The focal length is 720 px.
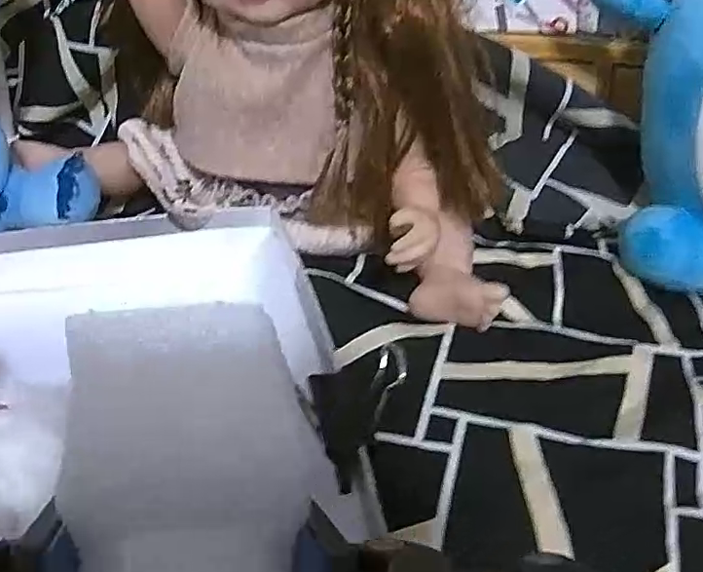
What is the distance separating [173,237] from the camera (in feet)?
1.000

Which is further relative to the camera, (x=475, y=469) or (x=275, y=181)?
(x=275, y=181)

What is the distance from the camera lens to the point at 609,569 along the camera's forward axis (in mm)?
202

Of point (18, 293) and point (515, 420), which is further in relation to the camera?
point (18, 293)

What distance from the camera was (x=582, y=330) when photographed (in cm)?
30.6

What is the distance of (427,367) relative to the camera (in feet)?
0.914

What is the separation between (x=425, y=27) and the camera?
11.31 inches

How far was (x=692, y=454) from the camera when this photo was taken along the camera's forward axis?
24.0 cm

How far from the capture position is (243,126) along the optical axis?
0.320 meters

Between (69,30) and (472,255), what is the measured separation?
0.242 metres

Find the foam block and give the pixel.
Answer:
(183, 436)

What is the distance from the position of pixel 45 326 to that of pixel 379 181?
15.4 centimetres

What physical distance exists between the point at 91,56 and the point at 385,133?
0.172m

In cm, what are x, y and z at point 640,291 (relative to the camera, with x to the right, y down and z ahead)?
(14.3, 0.1, 33.9)

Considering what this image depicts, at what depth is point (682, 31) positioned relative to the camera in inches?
12.63

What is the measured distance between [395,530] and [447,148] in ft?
0.530

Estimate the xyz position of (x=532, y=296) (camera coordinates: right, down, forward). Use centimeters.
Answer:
(8.3, 0.4, 32.7)
